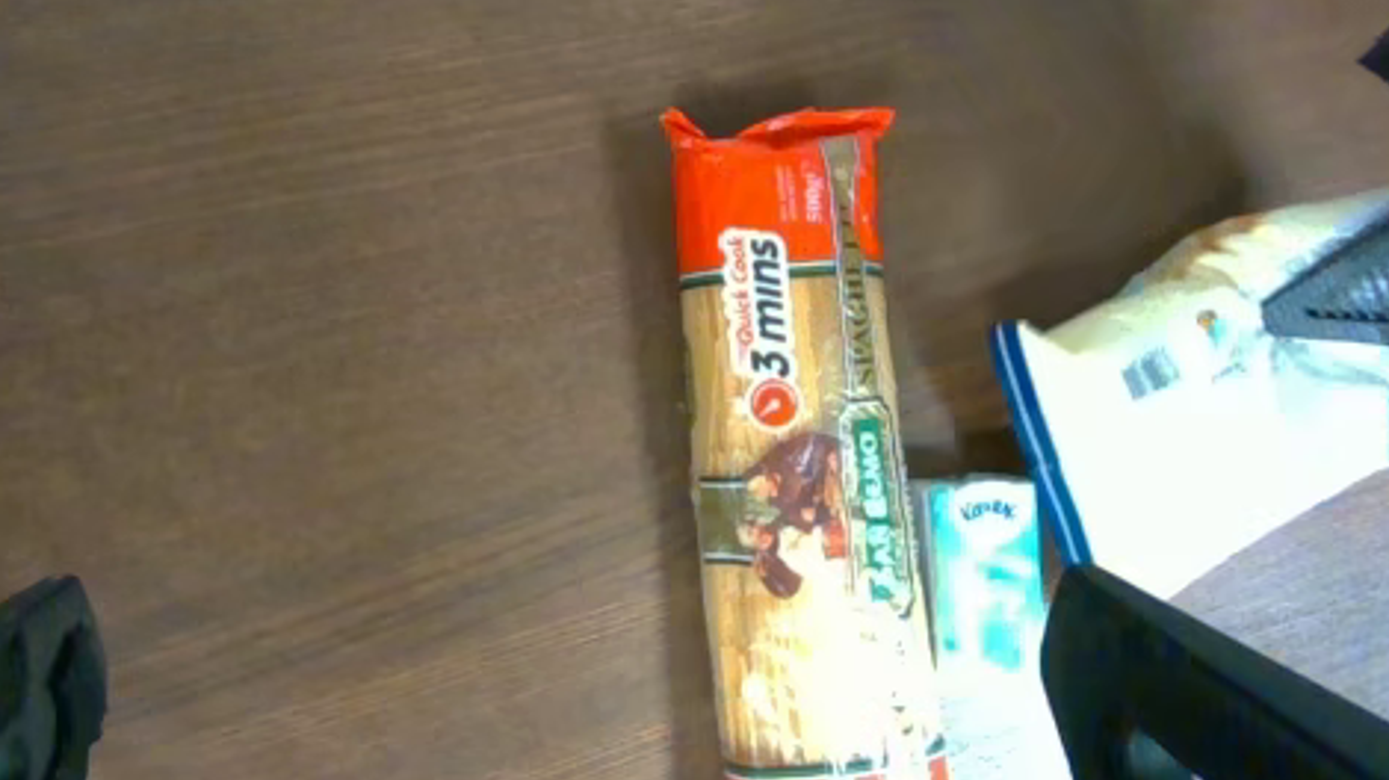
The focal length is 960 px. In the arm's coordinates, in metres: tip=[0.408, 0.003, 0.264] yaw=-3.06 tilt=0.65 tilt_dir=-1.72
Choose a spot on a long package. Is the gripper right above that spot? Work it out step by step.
Long package: at (802, 500)
Spot straight below the gripper: (450, 501)
Error right in the image: about 0.127 m
Error up in the image: about 0.003 m
Image right, in the arm's axes = (cos(yaw), sin(yaw)) = (cos(-3.06), sin(-3.06)) = (-0.997, -0.082)
Image up, in the arm's axes = (-sin(yaw), cos(yaw)) = (0.082, -0.997)
Move = error right * image right + error up * image up = 0.127 * (-0.997, -0.082) + 0.003 * (0.082, -0.997) = (-0.126, -0.013) m
Goal = tip + move = (0.408, 0.003) + (-0.126, -0.013) = (0.282, -0.010) m
Distance to move = sqrt((-0.126)^2 + (-0.013)^2) = 0.127 m
Lined up (within 0.02 m)? 0.127 >= 0.02, so no
